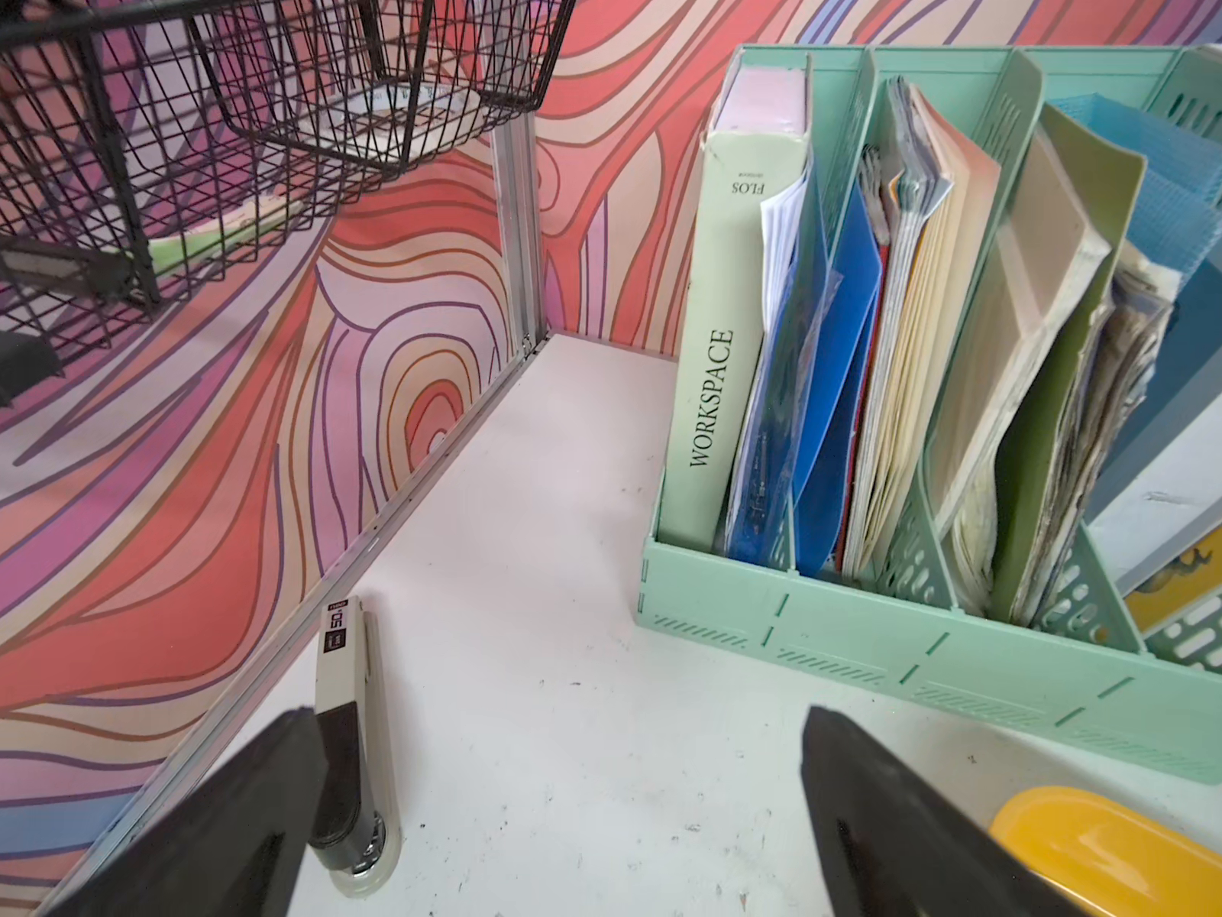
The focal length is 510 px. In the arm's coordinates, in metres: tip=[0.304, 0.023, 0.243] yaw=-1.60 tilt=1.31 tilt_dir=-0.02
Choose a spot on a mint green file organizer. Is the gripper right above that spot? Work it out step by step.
Mint green file organizer: at (1071, 682)
Where the gripper would land: below the image
Error right in the image: about 0.263 m
Error up in the image: about 0.085 m
Image right, in the arm's axes = (cos(yaw), sin(yaw)) = (cos(-1.60), sin(-1.60)) = (-0.029, -1.000)
Image up, in the arm's axes = (-sin(yaw), cos(yaw)) = (1.000, -0.029)
Move = error right * image right + error up * image up = 0.263 * (-0.029, -1.000) + 0.085 * (1.000, -0.029) = (0.077, -0.265) m
Goal = tip + move = (0.304, 0.023) + (0.077, -0.265) = (0.381, -0.242) m
Distance to move = sqrt(0.077^2 + (-0.265)^2) = 0.276 m
Lined up (within 0.02 m)? 0.276 >= 0.02, so no
